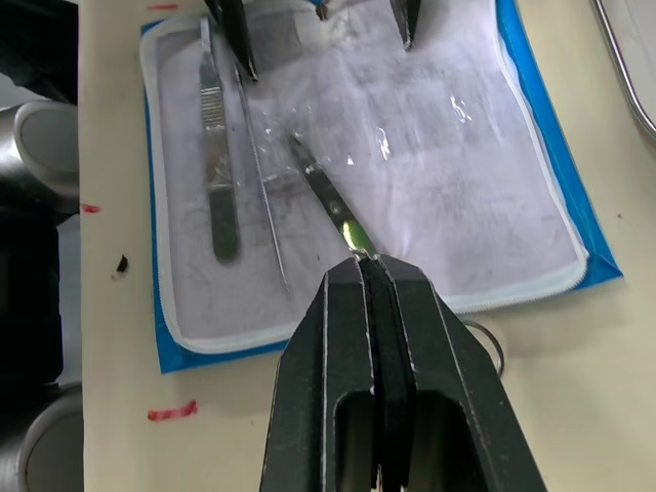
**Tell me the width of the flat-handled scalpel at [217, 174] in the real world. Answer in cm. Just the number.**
1.2

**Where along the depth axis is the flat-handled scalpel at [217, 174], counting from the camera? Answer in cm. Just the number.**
17.7

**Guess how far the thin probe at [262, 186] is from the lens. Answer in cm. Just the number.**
17.5

